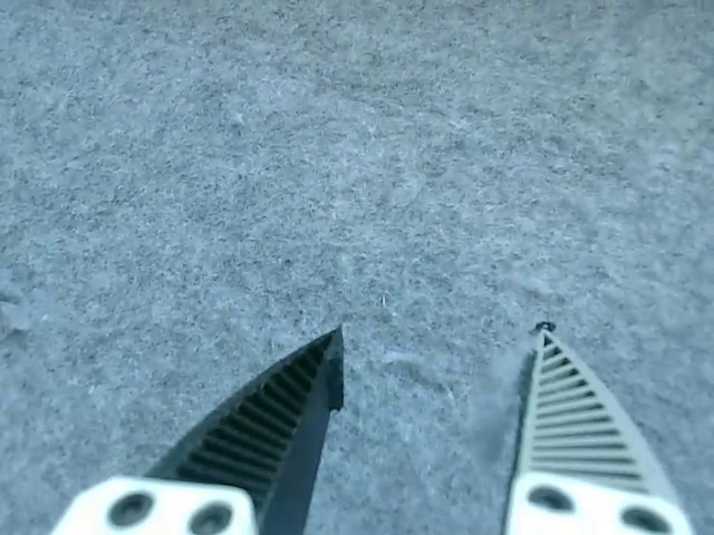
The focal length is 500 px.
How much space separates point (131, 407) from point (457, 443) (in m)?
0.109

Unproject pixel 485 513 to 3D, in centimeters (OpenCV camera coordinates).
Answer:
(3.7, 7.0, 14.4)

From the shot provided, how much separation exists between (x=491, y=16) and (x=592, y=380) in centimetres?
17.3

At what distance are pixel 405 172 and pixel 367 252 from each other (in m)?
0.036

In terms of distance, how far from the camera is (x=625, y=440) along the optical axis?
87 mm

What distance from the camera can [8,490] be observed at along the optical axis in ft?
0.544

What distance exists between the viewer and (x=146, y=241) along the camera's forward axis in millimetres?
197

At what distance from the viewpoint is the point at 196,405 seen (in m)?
0.168

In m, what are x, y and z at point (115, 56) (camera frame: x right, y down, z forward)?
(-0.115, -0.100, 0.239)

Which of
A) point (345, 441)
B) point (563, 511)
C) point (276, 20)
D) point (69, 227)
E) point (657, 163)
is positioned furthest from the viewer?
point (276, 20)

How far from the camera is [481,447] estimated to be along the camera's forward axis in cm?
15.1

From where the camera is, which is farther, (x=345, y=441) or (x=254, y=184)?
(x=254, y=184)

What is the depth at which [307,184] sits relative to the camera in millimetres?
196

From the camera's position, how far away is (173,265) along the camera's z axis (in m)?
0.191

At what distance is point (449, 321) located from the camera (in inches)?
6.59

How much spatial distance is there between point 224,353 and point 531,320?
0.103 m

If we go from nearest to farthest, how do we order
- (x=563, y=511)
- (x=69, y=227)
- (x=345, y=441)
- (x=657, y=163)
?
1. (x=563, y=511)
2. (x=345, y=441)
3. (x=657, y=163)
4. (x=69, y=227)

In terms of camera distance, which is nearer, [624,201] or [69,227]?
[624,201]

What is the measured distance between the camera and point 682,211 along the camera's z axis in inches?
6.71

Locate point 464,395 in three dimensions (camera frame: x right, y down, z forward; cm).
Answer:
(3.3, 4.0, 15.8)

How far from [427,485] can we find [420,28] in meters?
0.182

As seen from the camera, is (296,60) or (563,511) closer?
(563,511)

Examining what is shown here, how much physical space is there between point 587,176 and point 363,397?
0.111 metres
